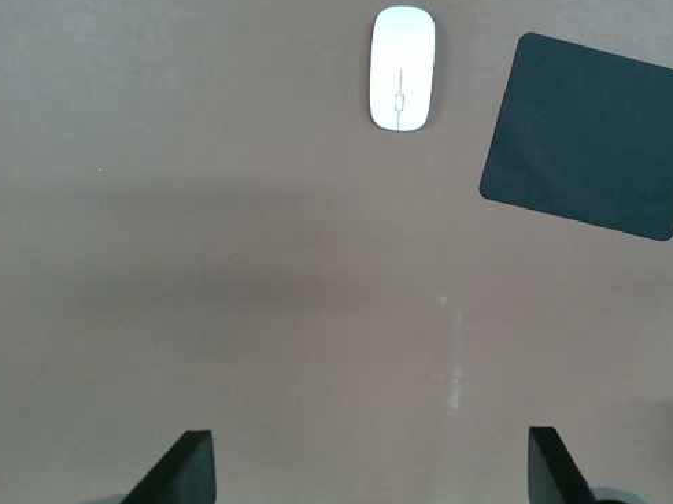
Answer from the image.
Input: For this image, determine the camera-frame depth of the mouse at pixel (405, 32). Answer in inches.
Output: around 19.0 inches
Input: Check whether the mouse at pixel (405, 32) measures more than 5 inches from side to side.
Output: no
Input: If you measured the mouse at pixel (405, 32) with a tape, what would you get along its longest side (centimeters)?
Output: around 11.3 centimeters
